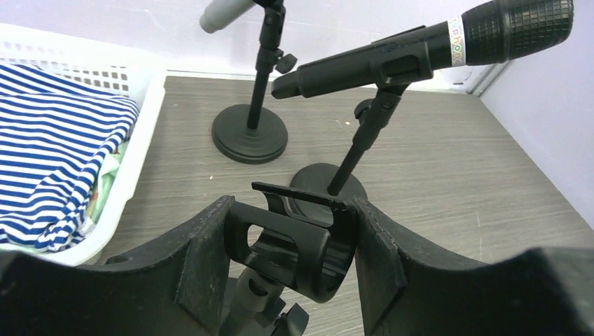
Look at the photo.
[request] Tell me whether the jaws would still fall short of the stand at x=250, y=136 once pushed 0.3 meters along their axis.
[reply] no
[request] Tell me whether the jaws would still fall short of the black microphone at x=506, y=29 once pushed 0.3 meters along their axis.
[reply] no
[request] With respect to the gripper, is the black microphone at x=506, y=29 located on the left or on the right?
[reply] right
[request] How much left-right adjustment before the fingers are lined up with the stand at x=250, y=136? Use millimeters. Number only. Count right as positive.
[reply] -63
